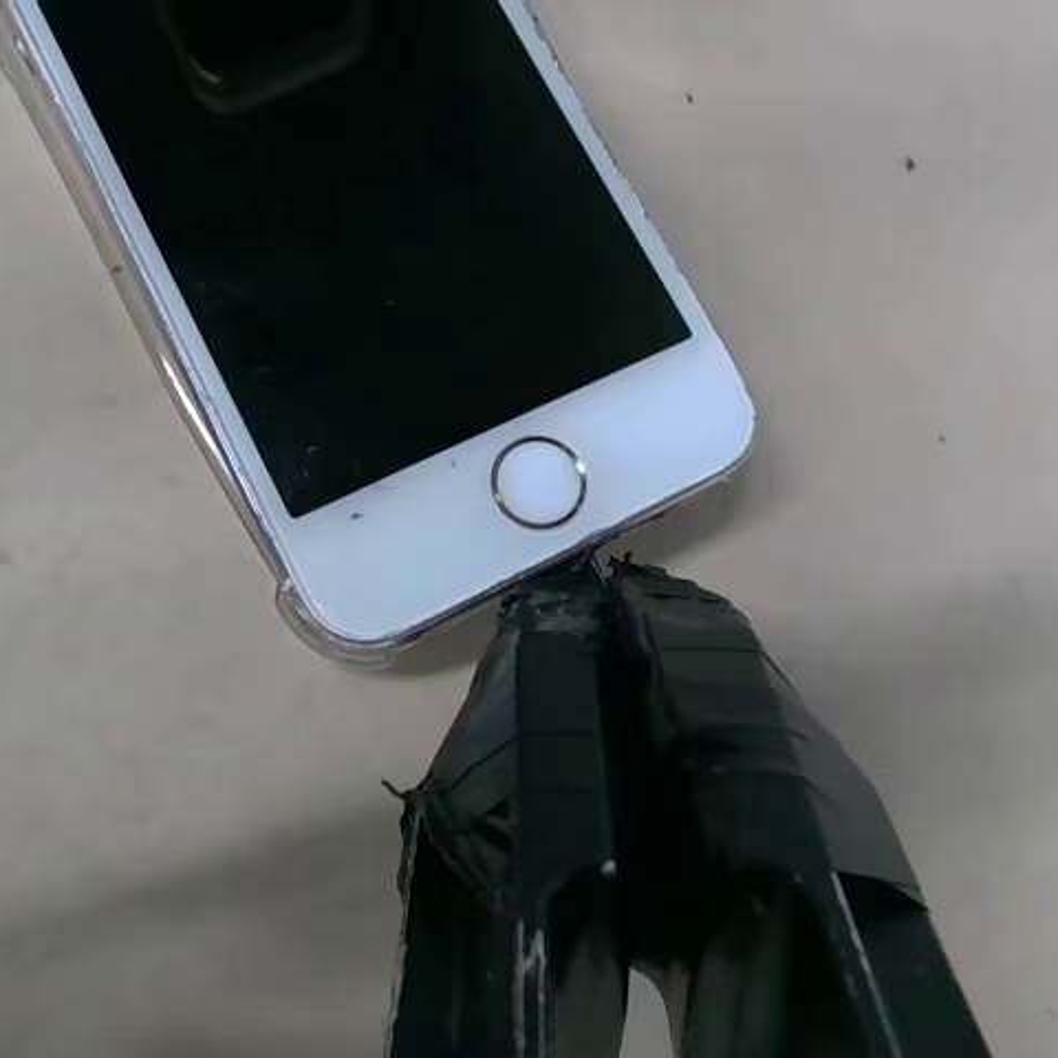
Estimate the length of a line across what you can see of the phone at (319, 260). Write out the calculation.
Physical size: about 6.0 cm
Endpoints: (151, 346), (587, 124)
Size in the image = sqrt((587 - 151)^2 + (346 - 124)^2) = 489 px
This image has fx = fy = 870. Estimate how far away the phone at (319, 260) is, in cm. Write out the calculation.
Distance = focal length * physical size / size in the image = 870 * 6.0 / 489 = 10.7 cm
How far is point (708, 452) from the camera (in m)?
0.104
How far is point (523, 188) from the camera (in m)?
0.106
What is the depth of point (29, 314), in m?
0.103
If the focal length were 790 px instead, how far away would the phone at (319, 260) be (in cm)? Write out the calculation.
Distance = focal length * physical size / size in the image = 790 * 6.0 / 489 = 9.7 cm
